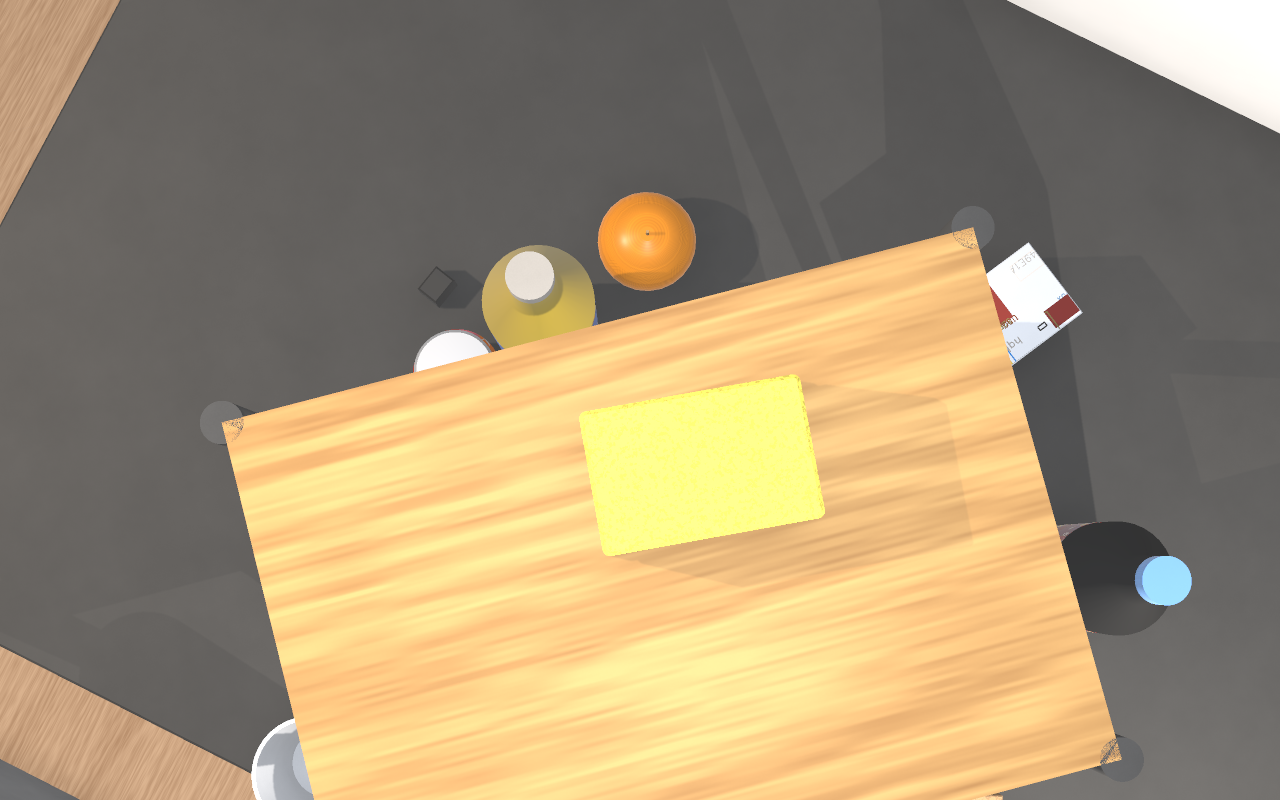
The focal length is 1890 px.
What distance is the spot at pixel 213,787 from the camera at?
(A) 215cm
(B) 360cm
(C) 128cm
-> (A) 215cm
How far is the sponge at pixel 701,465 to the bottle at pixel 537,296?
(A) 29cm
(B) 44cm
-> (A) 29cm
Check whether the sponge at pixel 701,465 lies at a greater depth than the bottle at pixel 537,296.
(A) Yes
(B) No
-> (B) No
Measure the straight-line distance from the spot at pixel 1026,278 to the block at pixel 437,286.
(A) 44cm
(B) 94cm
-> (A) 44cm
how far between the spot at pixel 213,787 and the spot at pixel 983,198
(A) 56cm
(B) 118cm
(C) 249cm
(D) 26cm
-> (B) 118cm
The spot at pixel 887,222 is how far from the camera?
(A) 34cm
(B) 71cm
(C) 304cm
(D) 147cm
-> (D) 147cm
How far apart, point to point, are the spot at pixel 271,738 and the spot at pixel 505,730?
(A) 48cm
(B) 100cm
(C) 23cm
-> (A) 48cm
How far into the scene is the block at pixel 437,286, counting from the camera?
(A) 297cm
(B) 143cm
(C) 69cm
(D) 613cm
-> (B) 143cm
